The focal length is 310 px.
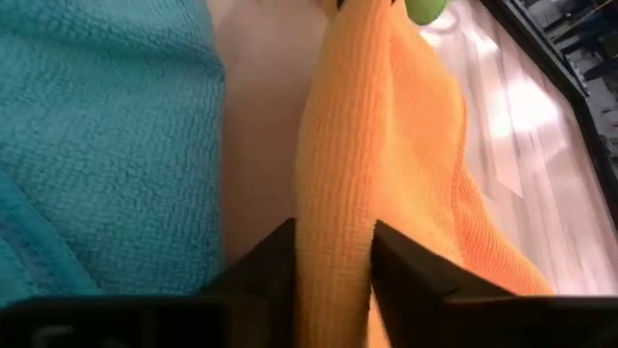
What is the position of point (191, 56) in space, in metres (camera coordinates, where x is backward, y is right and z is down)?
(-0.105, -0.039, -0.040)

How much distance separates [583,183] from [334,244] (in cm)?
47.4

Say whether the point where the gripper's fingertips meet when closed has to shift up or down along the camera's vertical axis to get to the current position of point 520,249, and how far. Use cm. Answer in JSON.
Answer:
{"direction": "down", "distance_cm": 3.6}

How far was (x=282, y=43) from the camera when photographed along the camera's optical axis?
0.499 feet

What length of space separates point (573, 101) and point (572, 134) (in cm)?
11.9

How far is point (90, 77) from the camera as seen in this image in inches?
3.39

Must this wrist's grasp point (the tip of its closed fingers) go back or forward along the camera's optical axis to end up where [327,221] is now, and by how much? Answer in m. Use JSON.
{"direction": "back", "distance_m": 0.029}

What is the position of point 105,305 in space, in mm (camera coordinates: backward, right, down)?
(-35, -23, 15)

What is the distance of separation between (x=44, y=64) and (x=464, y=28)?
1.188ft

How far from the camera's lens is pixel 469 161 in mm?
228

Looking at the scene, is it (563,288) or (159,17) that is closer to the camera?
(159,17)

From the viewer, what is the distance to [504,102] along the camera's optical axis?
0.322 meters

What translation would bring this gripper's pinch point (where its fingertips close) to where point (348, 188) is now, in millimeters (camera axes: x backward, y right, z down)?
(26, 0, -15)

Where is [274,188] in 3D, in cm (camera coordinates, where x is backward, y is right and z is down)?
(-12.1, -1.3, 0.5)

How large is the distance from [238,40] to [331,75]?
6.2cm

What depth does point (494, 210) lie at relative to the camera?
226 mm

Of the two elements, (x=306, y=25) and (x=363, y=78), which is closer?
(x=363, y=78)

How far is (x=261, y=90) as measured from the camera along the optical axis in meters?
0.134

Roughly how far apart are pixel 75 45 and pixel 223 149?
0.051 meters

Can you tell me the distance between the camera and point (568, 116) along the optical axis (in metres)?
0.478

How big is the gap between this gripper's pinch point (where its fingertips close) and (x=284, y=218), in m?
0.022

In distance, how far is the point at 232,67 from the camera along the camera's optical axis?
5.08 inches

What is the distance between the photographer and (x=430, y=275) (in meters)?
0.068

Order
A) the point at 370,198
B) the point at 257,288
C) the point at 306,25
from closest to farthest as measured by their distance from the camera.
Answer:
the point at 257,288, the point at 370,198, the point at 306,25

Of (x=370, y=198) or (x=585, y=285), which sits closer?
(x=370, y=198)

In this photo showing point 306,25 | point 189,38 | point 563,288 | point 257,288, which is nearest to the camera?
point 257,288
